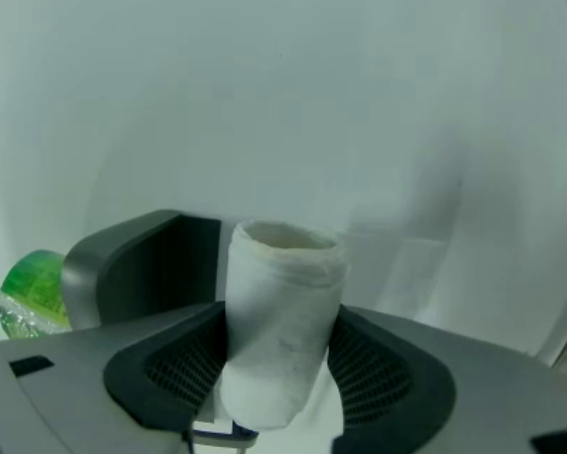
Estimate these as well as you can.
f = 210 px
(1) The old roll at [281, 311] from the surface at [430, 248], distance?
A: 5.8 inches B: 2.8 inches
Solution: A
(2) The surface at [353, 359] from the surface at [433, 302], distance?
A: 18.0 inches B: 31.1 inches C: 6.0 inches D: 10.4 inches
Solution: C
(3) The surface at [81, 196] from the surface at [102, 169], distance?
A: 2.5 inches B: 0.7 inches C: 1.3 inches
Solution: C
